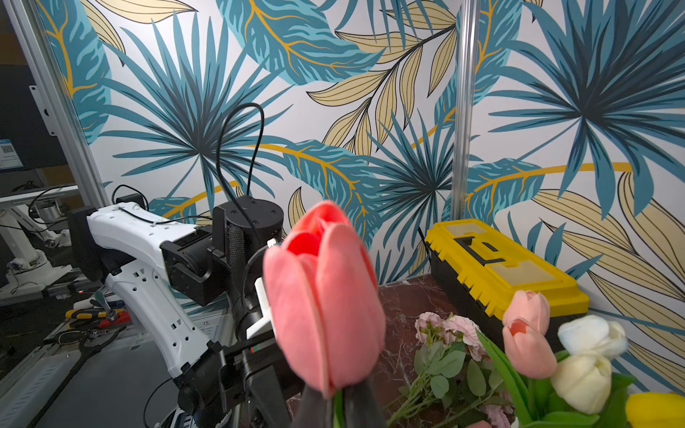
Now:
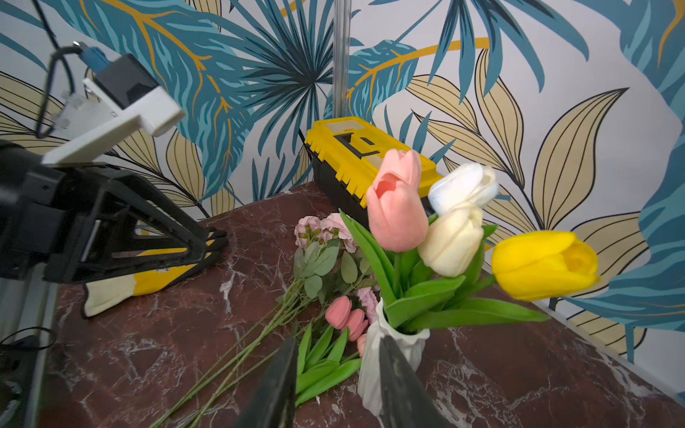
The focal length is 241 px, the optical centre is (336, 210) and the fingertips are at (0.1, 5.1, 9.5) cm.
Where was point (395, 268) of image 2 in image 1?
[530, 391]
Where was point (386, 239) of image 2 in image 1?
[520, 366]
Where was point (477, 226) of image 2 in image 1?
[606, 374]
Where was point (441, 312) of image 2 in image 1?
out of view
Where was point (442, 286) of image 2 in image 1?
[578, 419]
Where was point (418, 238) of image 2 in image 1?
[548, 372]
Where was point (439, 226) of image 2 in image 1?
[568, 365]
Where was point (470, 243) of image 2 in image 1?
[599, 388]
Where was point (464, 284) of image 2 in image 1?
[599, 422]
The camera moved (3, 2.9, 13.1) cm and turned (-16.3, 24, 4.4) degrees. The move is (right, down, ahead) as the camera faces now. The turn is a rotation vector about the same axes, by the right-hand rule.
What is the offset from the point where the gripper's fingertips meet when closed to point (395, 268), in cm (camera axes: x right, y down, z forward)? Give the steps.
In image 1: (530, 391)
Lens distortion: small
Corrected for the turn = (530, 391) rotated by (16.3, -24, -4.4) degrees = (393, 271)
Shift in y = 271 − 268 = 3 px, too small to triangulate
Depth by eye ≈ 17.9 cm
Right of the camera ≈ 4.4 cm
Down from the camera ≈ 4.0 cm
Offset = (right, down, depth) − fingertips = (4.4, 4.0, 17.9) − (0.1, 5.1, 9.5) = (4.3, -1.1, 8.4) cm
Between the fingers? no
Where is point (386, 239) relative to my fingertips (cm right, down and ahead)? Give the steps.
In image 1: (520, 366)
Lens distortion: small, but non-square pixels can throw off triangulation
Depth by eye ≈ 13.7 cm
Right of the camera ≈ 2.9 cm
Down from the camera ≈ 1.5 cm
Offset = (right, down, depth) − fingertips = (2.9, 1.5, 13.7) − (0.1, 5.1, 9.5) = (2.8, -3.6, 4.2) cm
Between the fingers? no
